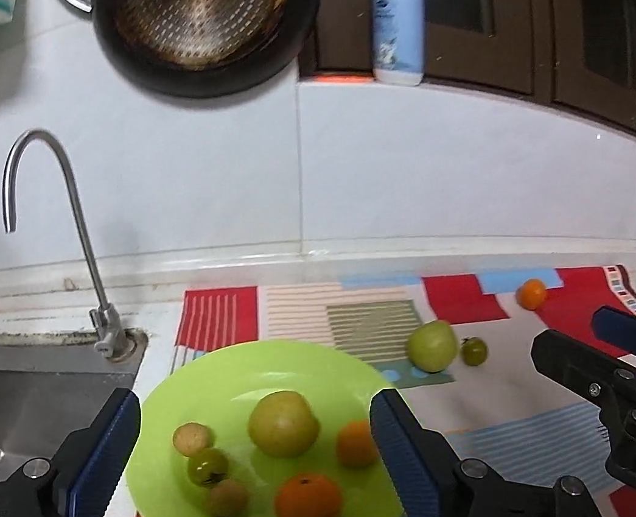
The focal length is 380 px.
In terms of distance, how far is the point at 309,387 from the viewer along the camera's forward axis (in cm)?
31.3

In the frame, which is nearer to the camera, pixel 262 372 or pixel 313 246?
pixel 262 372

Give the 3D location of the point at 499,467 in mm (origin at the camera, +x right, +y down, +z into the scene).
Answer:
(155, 160, 243)

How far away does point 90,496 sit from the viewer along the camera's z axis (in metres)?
0.06

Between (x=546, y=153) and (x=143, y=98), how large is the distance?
0.52 metres

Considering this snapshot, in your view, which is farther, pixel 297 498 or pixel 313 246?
pixel 313 246

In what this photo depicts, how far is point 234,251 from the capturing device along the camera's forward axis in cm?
44.9

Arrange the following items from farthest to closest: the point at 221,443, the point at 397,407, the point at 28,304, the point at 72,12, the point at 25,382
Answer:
the point at 28,304 > the point at 25,382 > the point at 72,12 > the point at 221,443 > the point at 397,407

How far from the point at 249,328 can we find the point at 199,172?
183mm

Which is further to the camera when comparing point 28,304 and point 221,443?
point 28,304

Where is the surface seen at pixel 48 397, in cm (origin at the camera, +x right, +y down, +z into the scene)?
(-28.7, 14.8, 30.7)

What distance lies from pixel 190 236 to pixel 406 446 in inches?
15.55

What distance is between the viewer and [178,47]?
0.971 feet

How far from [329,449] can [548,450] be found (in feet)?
0.66

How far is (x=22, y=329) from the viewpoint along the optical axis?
380mm

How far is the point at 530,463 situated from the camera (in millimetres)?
244

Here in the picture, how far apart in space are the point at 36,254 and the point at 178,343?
260 mm

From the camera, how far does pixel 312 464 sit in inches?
9.72

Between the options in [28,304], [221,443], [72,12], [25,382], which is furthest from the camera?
[28,304]

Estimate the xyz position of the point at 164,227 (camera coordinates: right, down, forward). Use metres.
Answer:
(-0.182, -0.040, 0.420)

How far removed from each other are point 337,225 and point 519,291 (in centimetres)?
26.3

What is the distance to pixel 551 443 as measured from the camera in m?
0.26

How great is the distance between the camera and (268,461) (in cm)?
24.7
